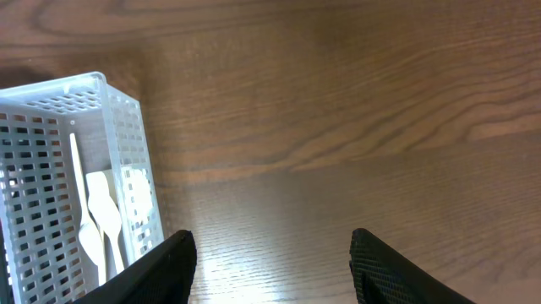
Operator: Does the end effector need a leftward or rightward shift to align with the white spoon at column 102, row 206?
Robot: left
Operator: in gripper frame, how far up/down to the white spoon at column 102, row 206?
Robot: down by 13.0 cm
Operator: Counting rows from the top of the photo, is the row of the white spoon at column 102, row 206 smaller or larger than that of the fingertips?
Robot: smaller
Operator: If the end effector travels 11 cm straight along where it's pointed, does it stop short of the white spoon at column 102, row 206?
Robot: yes
